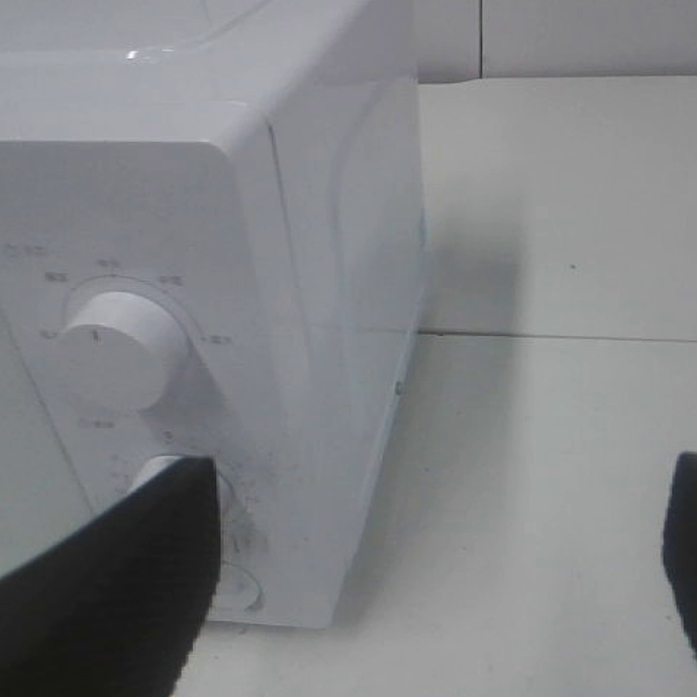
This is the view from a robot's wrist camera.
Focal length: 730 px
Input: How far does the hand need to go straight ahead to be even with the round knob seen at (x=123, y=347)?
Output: Around 11.2 centimeters
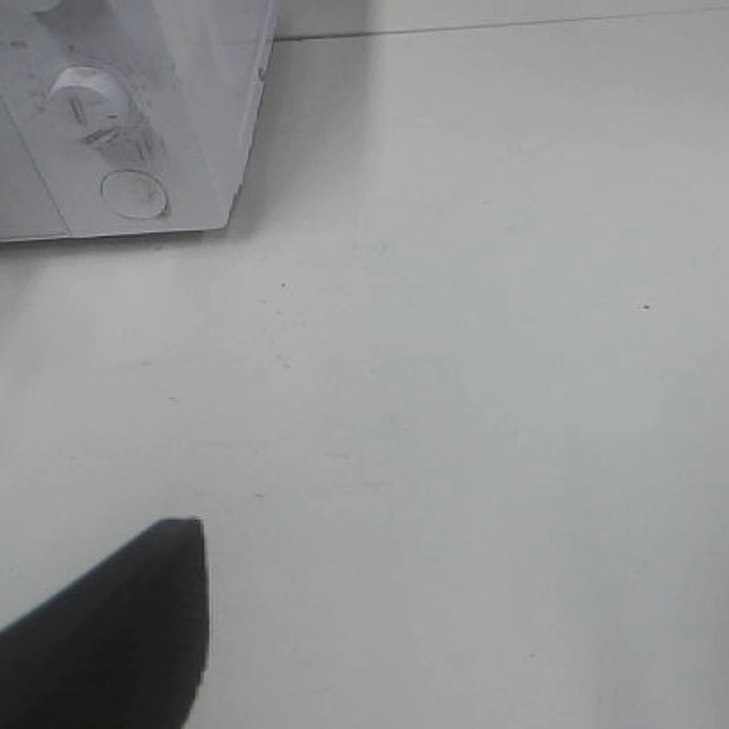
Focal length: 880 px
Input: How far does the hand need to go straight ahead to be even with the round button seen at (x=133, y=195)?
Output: Around 40.6 centimeters
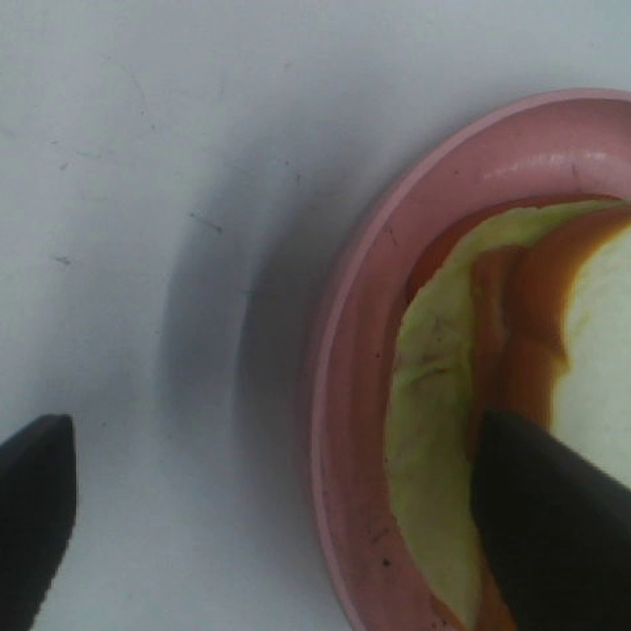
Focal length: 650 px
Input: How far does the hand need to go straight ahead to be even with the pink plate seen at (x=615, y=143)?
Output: Around 12.7 centimeters
